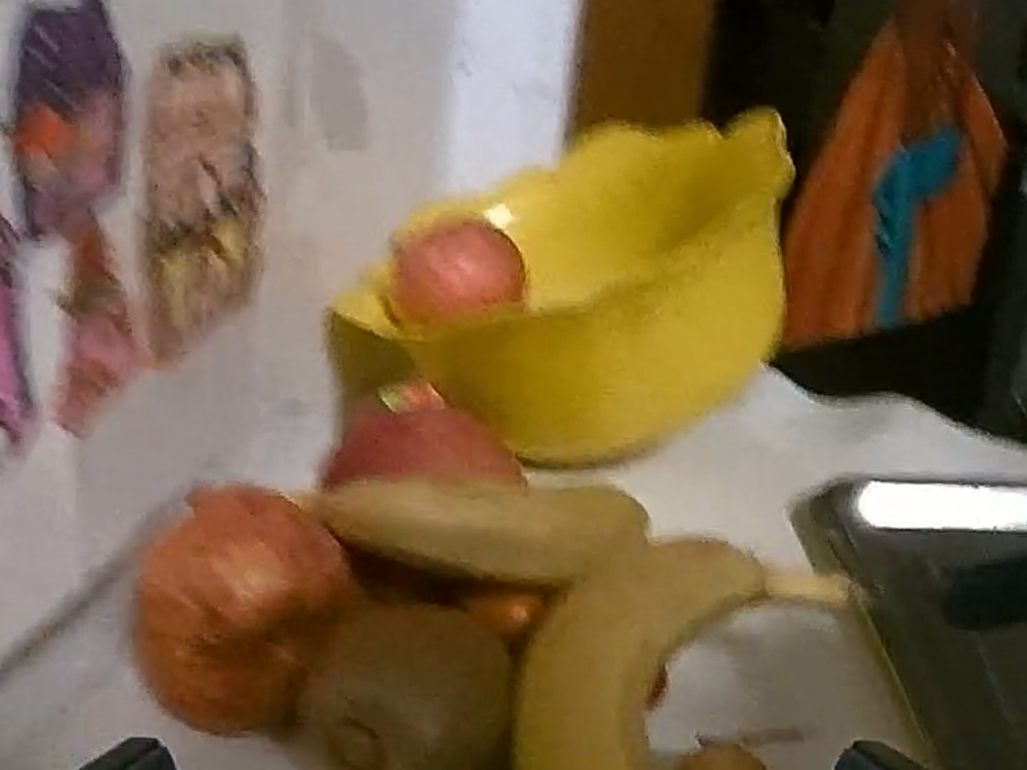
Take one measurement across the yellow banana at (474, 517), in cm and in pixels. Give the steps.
Physical size ≈ 2.8 cm
Opposite edges: (473, 578), (476, 482)
Size in pixels = sqrt((476 - 473)^2 + (578 - 482)^2) = 96 px
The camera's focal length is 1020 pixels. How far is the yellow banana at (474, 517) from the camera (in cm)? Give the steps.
Depth = focal length * physical size / size in pixels = 1020 * 2.8 / 96 = 29.8 cm
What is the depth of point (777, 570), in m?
0.300
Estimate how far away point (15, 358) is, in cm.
23.6
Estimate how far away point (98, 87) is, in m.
0.246
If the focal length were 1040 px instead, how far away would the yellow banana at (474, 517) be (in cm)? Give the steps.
Depth = focal length * physical size / size in pixels = 1040 * 2.8 / 96 = 30.3 cm
